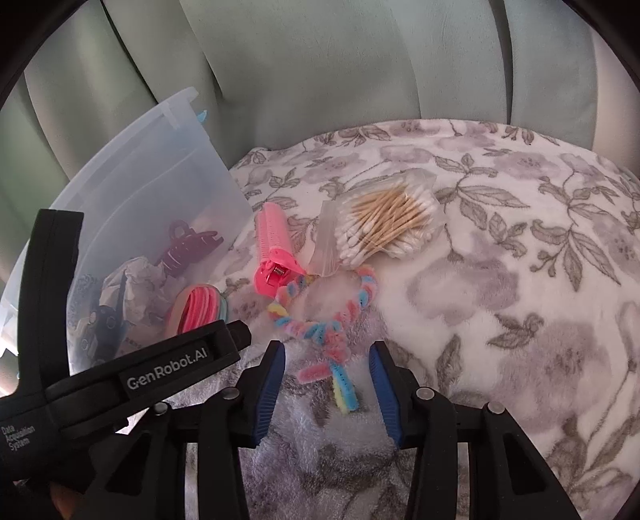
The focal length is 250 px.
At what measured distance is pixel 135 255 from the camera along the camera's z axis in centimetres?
15.8

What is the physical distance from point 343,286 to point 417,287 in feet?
0.155

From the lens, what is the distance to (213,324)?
0.303 ft

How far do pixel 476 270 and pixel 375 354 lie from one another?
0.081m

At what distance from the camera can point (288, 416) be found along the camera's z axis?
0.393 feet

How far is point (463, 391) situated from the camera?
0.307 feet

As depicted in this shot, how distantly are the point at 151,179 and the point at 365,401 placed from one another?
22.2 cm

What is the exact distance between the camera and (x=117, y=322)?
155 millimetres

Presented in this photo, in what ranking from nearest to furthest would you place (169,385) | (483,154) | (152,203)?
(169,385)
(152,203)
(483,154)

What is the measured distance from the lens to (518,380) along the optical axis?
0.083m

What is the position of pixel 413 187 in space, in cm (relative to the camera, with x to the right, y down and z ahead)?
(6.0, -6.3, 14.9)

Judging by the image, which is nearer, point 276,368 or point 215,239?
point 276,368

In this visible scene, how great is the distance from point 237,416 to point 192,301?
0.401 ft

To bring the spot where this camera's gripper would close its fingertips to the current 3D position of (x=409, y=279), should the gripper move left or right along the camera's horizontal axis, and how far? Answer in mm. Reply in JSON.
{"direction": "right", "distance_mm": 50}

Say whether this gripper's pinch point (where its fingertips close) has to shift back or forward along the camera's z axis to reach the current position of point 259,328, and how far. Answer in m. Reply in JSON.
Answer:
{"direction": "forward", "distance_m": 0.036}

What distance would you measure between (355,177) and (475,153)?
13.2 cm

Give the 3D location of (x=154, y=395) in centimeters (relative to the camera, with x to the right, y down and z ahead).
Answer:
(-5.9, 3.9, 6.3)

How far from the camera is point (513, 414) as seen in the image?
0.075m

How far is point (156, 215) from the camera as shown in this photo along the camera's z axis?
0.168 metres

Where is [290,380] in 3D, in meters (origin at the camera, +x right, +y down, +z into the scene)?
(-0.020, 0.057, 0.134)

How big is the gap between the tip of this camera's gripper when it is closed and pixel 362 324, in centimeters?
2.5

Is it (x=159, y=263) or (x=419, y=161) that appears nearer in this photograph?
(x=159, y=263)

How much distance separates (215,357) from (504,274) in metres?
0.157

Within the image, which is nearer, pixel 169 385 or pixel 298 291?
pixel 169 385

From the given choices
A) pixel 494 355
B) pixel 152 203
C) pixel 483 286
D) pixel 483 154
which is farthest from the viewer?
pixel 483 154

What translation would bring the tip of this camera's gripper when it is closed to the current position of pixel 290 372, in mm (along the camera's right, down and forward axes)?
(-21, 17, 7)

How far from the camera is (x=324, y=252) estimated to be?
0.177m
